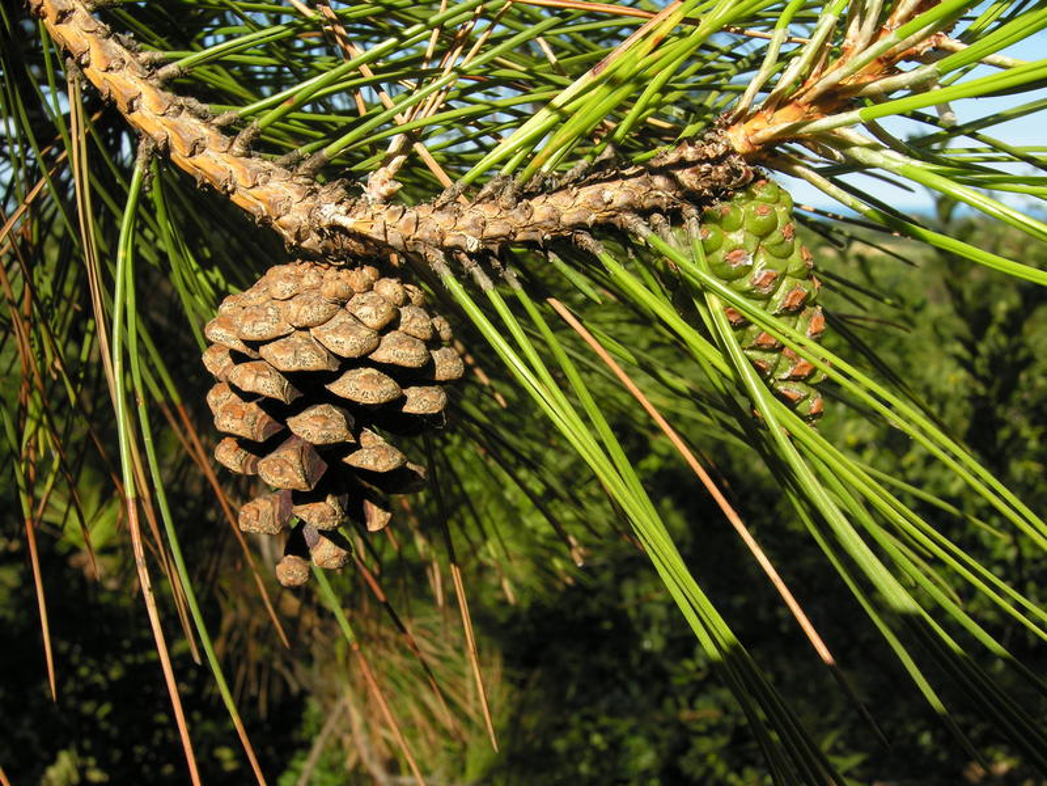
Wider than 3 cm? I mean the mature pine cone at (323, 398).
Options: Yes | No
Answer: Yes
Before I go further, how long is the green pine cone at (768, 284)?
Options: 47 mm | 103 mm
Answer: 47 mm
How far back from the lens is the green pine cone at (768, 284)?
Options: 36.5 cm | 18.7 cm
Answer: 18.7 cm
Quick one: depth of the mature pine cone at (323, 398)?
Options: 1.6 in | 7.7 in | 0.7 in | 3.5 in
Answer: 7.7 in
